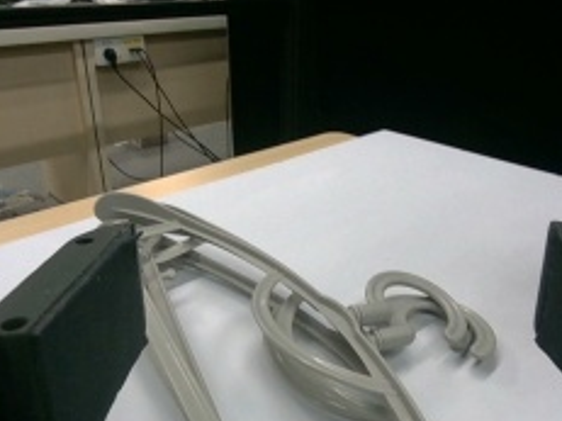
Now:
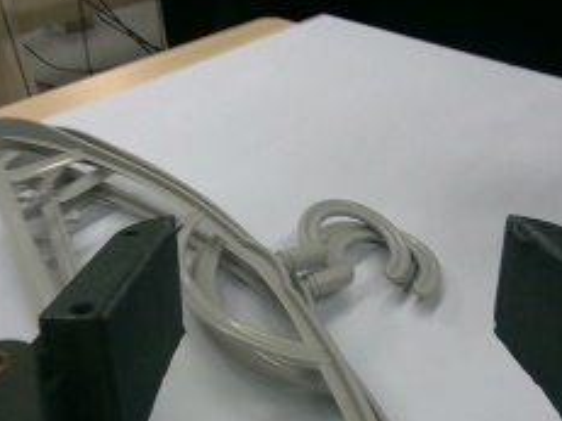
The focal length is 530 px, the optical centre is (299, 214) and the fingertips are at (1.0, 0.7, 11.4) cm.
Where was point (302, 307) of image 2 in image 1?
[369, 347]
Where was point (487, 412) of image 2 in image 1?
out of view
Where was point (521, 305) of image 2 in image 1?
out of view
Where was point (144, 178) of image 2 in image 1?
[230, 245]
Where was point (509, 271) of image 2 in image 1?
[553, 279]
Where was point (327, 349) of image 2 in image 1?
[393, 383]
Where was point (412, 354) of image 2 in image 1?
[471, 409]
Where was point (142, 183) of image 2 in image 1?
[227, 250]
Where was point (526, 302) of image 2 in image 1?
out of view
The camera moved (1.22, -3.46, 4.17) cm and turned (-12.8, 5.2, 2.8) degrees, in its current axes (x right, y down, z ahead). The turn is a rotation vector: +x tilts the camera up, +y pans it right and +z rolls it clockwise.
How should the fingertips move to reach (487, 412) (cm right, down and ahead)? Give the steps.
Same point in image 1: out of view, so can't triangulate
Depth: about 23.4 cm
Right of the camera = (x - centre x) * depth / focal length = (487 - 299) * 23.4 / 530 = 8.3 cm
Down from the camera = (y - centre y) * depth / focal length = (412 - 214) * 23.4 / 530 = 8.7 cm
From the fingertips = (right, down, depth) - fingertips = (8.3, 8.7, 23.4) - (1.0, 0.7, 11.4) = (7.3, 8.0, 12.0) cm
If I closed now, would that point be between the fingertips? no
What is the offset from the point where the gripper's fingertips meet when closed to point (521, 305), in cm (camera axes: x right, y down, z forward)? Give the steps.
Same point in image 1: out of view, so can't triangulate
Depth: about 9.5 cm
Right of the camera = (x - centre x) * depth / focal length = (521 - 299) * 9.5 / 530 = 4.0 cm
Down from the camera = (y - centre y) * depth / focal length = (305 - 214) * 9.5 / 530 = 1.6 cm
From the fingertips = (right, down, depth) - fingertips = (4.0, 1.6, 9.5) - (1.0, 0.7, 11.4) = (3.0, 0.9, -1.9) cm
If I closed now, would that point be between the fingertips? maybe
